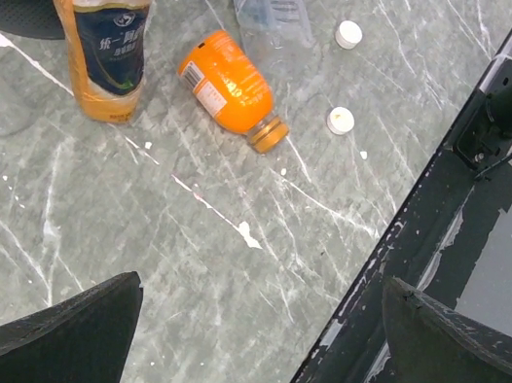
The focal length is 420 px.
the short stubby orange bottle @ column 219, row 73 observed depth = 39.5 cm
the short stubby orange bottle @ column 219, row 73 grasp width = 6.2 cm
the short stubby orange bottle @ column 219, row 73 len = 11.7 cm
